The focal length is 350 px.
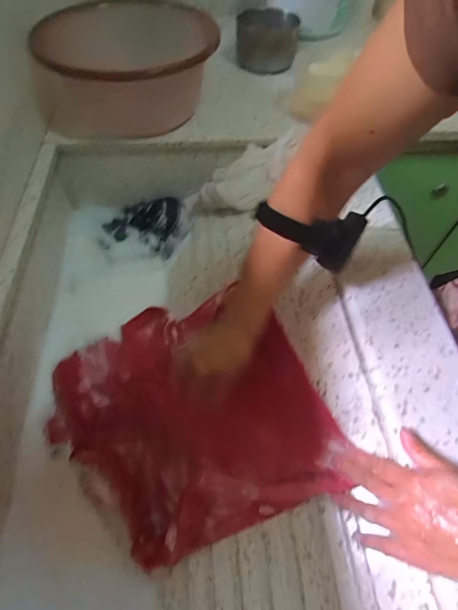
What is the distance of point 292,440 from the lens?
413 mm

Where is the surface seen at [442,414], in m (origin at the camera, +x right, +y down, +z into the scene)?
(0.223, 0.115, 0.371)

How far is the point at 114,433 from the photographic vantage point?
500mm

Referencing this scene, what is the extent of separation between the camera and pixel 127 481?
47.6 cm

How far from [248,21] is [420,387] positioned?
0.76m

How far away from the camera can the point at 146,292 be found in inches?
25.43

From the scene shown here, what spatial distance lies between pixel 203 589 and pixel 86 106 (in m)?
0.68

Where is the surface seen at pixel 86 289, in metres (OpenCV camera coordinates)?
(-0.262, -0.028, 0.643)

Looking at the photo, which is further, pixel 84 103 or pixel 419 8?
pixel 84 103

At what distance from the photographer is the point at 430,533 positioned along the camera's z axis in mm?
286

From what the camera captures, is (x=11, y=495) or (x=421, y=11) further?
(x=11, y=495)

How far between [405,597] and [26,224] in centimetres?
61.9

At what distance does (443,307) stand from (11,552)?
62.6cm

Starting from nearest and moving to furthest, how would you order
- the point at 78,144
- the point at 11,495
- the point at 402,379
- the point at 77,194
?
the point at 402,379 → the point at 11,495 → the point at 78,144 → the point at 77,194

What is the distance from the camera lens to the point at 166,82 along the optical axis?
0.53 meters

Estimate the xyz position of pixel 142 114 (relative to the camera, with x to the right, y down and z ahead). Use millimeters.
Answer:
(-143, -315, 575)

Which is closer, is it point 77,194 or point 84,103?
point 84,103

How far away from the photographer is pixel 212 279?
0.60 m

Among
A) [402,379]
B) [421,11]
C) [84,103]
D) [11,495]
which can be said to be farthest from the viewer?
[84,103]

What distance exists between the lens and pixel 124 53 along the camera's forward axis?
726mm

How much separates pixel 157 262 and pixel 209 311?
0.18m

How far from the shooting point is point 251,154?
0.61m

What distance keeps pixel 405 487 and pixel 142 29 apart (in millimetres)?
866
